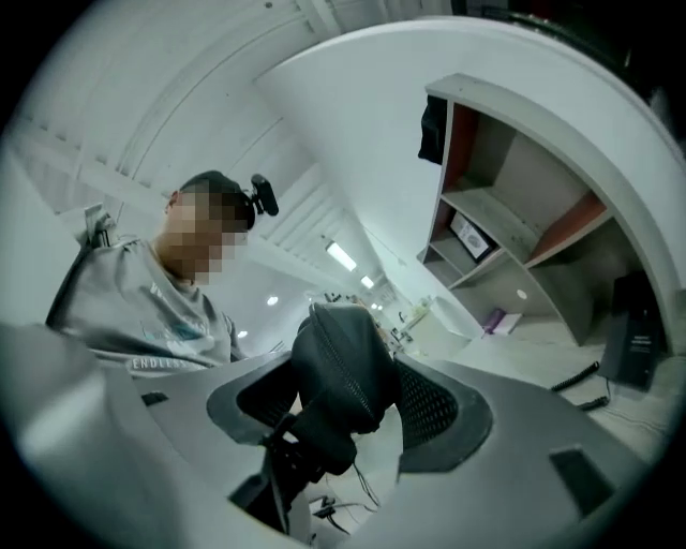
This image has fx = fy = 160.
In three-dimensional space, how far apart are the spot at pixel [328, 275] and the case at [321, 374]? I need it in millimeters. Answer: About 3517 mm, straight-line.
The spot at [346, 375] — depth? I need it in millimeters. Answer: Around 82 mm.
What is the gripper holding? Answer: A dark pouch-like object
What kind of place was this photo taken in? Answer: An indoor room with white walls
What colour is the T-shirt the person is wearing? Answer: The T-shirt is grey.
